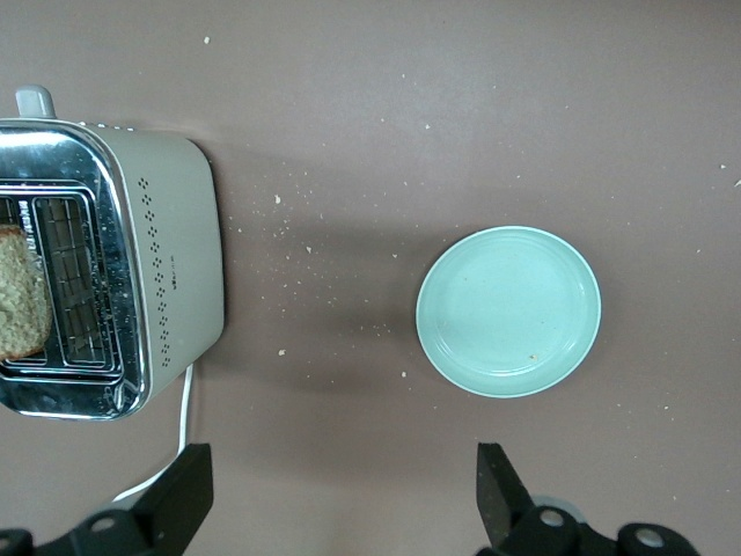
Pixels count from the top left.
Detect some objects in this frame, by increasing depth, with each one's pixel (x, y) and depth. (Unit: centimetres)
white toaster: [122, 226], 33.8 cm
bread slice: [26, 307], 36.4 cm
turquoise plate: [504, 312], 50.8 cm

